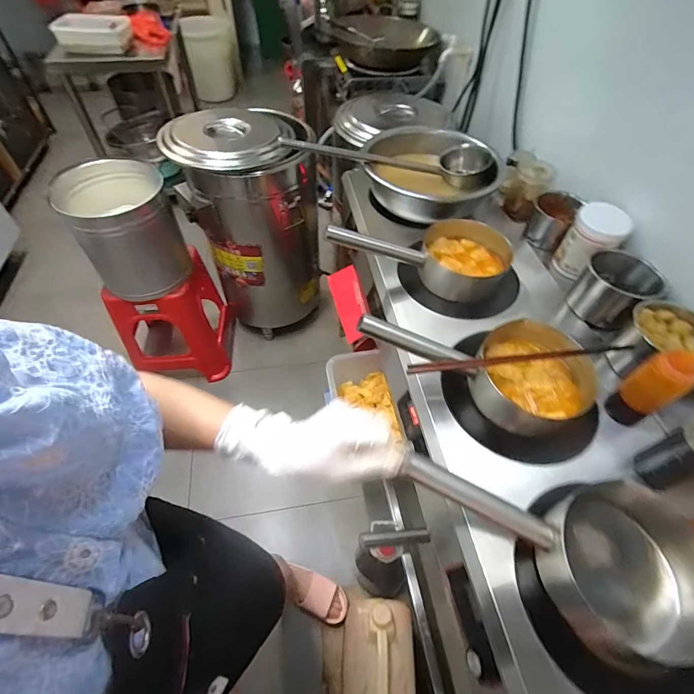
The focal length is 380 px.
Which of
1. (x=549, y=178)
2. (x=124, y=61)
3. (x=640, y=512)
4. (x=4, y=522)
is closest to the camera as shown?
(x=4, y=522)

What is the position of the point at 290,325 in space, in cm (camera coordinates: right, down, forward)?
(-26.0, -10.0, 176.2)

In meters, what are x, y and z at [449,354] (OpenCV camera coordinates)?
(0.182, 0.014, 0.679)

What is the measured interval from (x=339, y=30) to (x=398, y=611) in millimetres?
2544

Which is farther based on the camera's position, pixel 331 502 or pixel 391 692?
pixel 331 502

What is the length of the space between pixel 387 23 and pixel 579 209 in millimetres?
1857

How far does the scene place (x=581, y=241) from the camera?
870 mm

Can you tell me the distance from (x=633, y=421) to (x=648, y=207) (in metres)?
1.021

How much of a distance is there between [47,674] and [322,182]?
247.1cm

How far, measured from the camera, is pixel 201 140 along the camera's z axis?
4.130 feet

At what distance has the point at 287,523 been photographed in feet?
4.340

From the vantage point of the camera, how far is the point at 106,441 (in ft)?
0.743

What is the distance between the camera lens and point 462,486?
1.693ft

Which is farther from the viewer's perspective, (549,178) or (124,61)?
(124,61)

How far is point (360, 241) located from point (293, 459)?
567 millimetres

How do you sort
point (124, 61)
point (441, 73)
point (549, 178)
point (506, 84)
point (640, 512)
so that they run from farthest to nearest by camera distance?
point (124, 61) > point (441, 73) > point (506, 84) > point (549, 178) > point (640, 512)

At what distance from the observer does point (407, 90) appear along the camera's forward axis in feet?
5.355

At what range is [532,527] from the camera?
20.54 inches

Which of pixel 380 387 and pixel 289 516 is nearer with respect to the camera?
pixel 380 387

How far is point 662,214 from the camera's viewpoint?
1.316 metres

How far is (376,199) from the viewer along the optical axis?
110.7 centimetres

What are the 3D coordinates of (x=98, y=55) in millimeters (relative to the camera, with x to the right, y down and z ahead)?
(-1197, -1408, 1837)

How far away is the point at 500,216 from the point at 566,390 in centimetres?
70.8
